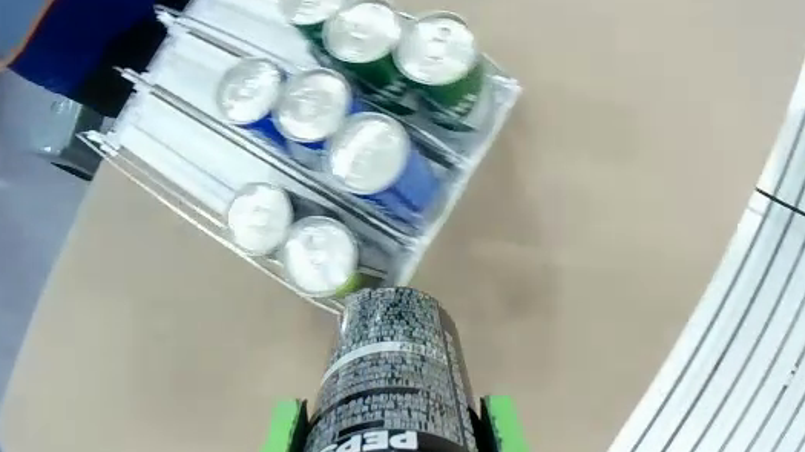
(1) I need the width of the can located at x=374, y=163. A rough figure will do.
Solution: 0.05m
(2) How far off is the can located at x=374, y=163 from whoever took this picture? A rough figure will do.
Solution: 0.33m
